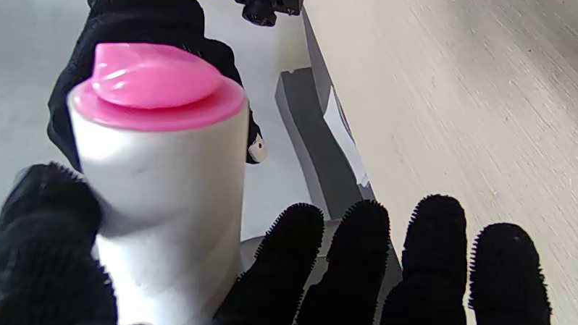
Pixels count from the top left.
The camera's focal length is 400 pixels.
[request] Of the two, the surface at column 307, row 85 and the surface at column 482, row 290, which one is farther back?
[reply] The surface at column 307, row 85.
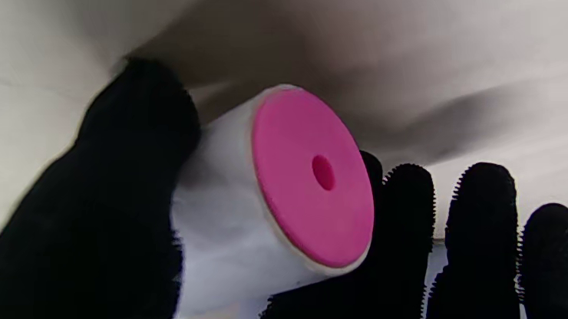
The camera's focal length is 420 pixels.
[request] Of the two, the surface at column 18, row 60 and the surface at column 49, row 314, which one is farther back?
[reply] The surface at column 18, row 60.
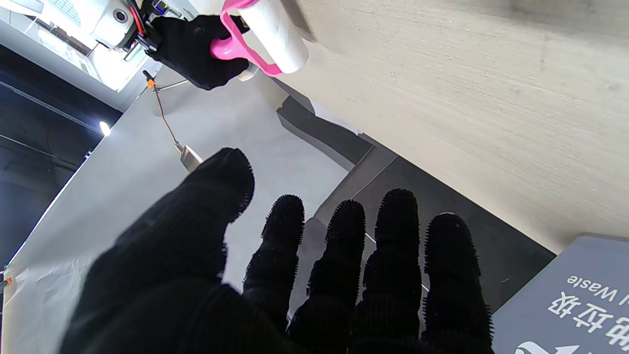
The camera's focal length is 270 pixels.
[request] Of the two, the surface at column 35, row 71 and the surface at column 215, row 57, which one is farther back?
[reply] The surface at column 35, row 71.
